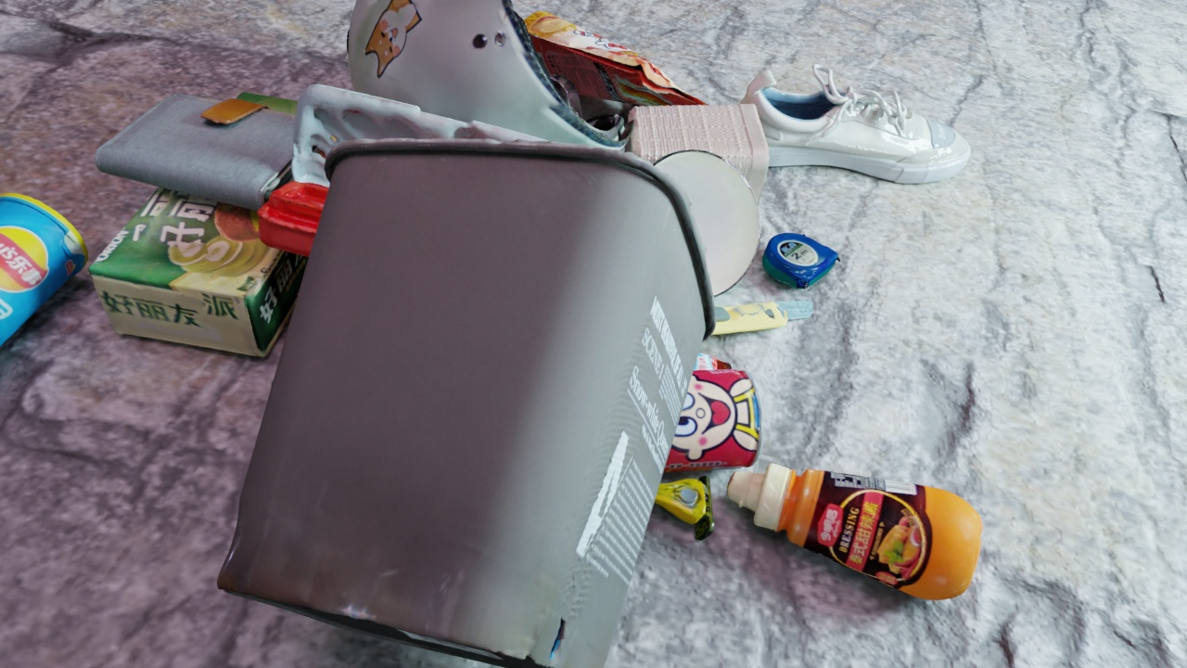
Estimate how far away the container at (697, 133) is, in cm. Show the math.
Opposite edges: (631, 110), (769, 160)
True span ~ 12.9 cm
Span in pixels = sqrt((769 - 631)**2 + (160 - 110)**2) = 147 px
Focal length ~ 850 px
Distance = focal length * true span / span in pixels = 850 * 12.9 / 147 = 74.6 cm
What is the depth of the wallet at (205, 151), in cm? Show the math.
Opposite edges: (117, 134), (289, 175)
True span ~ 13.2 cm
Span in pixels = sqrt((289 - 117)**2 + (175 - 134)**2) = 177 px
Distance = focal length * true span / span in pixels = 850 * 13.2 / 177 = 63.4 cm
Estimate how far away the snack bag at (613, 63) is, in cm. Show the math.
Opposite edges: (525, 18), (704, 104)
True span ~ 19.1 cm
Span in pixels = sqrt((704 - 525)**2 + (104 - 18)**2) = 199 px
Distance = focal length * true span / span in pixels = 850 * 19.1 / 199 = 81.6 cm
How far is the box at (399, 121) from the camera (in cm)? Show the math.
Opposite edges: (263, 242), (497, 126)
True span ~ 17.7 cm
Span in pixels = sqrt((497 - 263)**2 + (242 - 126)**2) = 261 px
Distance = focal length * true span / span in pixels = 850 * 17.7 / 261 = 57.6 cm
